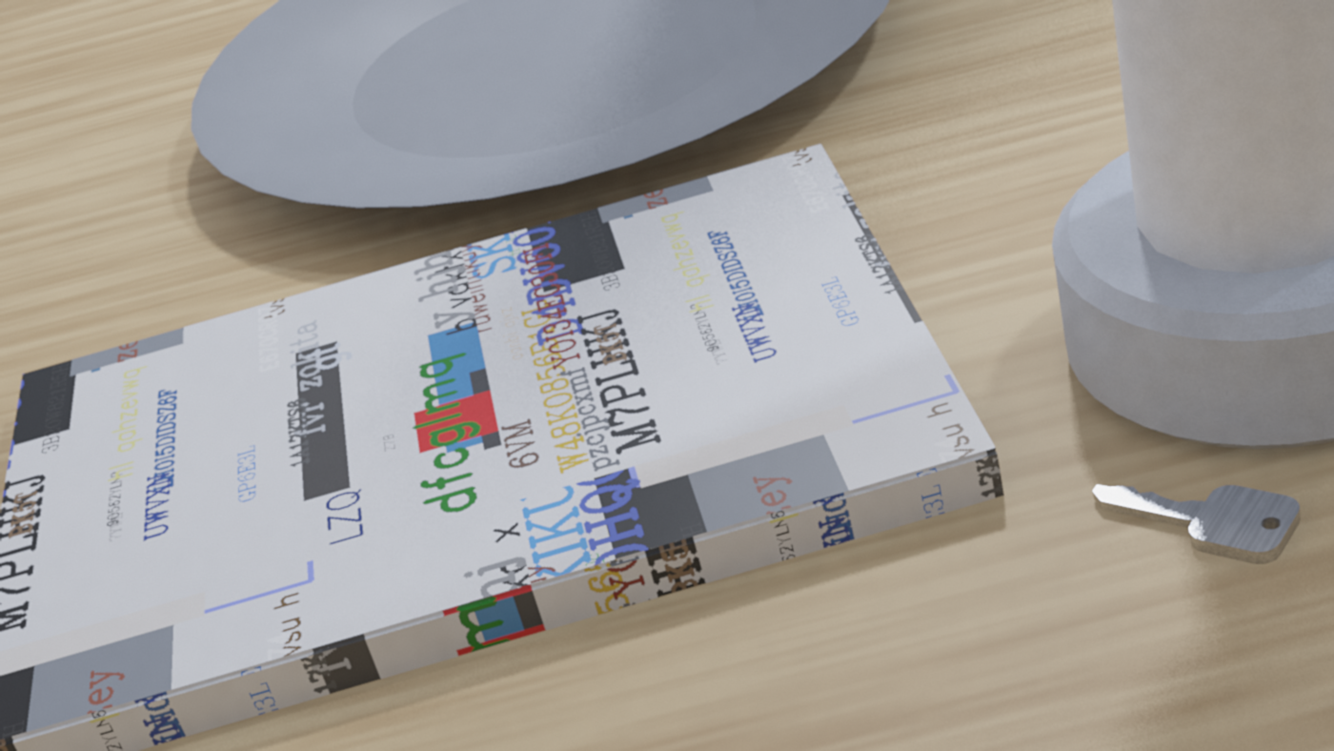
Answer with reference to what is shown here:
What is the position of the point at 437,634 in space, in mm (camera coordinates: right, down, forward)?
(-49, 55, 443)

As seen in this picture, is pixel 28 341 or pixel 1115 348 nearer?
pixel 1115 348

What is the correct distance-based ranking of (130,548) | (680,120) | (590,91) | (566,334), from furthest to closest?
(590,91)
(680,120)
(566,334)
(130,548)

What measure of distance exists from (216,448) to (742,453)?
0.138m

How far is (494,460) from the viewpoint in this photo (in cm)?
48.3

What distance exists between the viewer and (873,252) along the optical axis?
1.714 feet

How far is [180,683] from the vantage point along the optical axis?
0.440m

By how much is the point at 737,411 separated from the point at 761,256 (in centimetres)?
6.7

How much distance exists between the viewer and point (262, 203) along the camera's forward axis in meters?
0.651

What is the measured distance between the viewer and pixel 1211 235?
0.437 metres

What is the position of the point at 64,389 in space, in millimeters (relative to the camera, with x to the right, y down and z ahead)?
(-162, 4, 556)

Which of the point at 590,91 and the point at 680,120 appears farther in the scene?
the point at 590,91

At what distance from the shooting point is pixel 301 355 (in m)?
0.543

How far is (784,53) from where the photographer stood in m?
0.630

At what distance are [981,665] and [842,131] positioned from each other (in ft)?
0.772

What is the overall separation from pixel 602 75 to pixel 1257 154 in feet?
0.934

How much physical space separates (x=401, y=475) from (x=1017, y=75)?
0.235 meters

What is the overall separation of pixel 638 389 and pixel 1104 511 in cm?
11.6

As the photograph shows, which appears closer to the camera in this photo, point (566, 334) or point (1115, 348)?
point (1115, 348)

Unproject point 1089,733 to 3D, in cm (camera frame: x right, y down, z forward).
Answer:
(7.9, 6.7, 38.8)

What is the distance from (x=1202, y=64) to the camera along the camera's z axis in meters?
0.415

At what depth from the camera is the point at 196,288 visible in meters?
0.614

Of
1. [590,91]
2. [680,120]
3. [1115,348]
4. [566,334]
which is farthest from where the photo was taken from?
[590,91]
